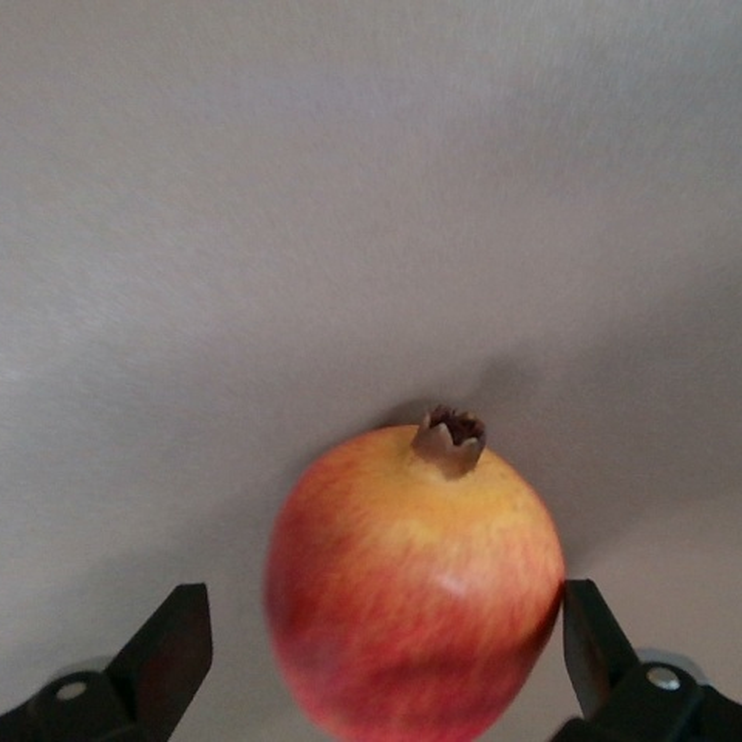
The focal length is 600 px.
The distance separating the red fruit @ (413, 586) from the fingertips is 46 millimeters.
